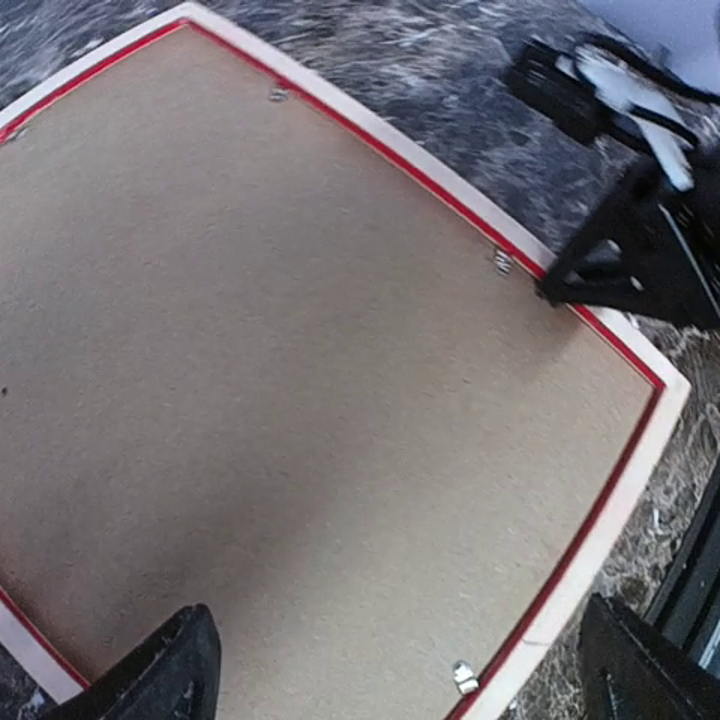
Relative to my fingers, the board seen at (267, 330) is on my left.
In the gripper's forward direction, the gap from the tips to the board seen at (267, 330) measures 0.161 meters.
